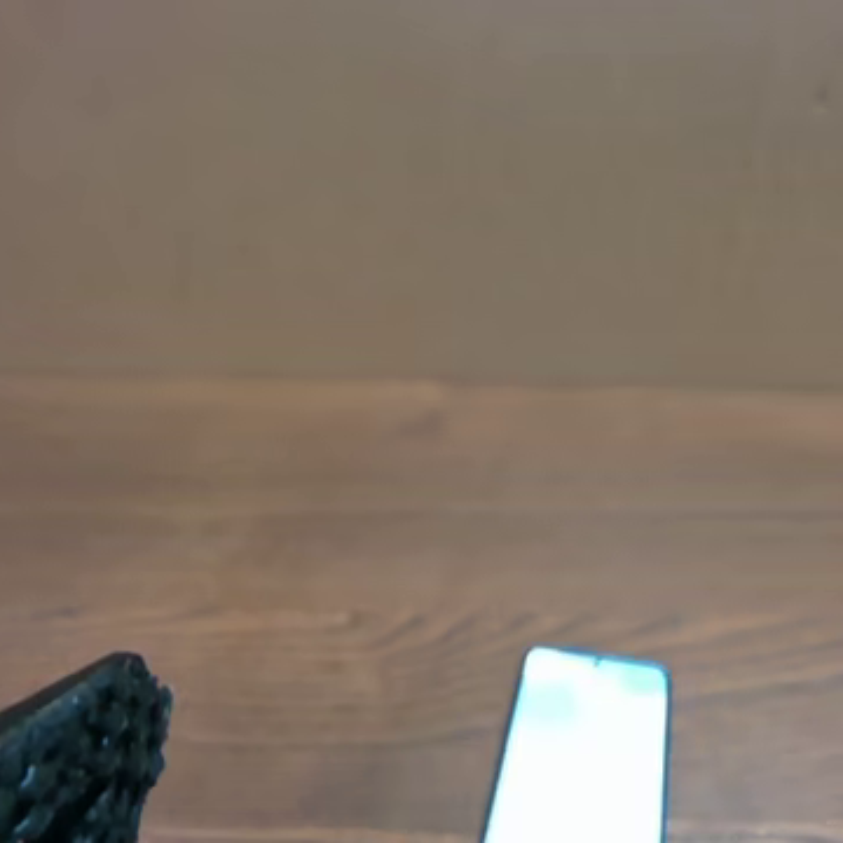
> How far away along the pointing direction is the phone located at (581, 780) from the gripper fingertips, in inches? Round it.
6
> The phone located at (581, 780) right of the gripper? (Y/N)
Y
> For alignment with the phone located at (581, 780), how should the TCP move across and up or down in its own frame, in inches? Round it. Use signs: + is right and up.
1, -9
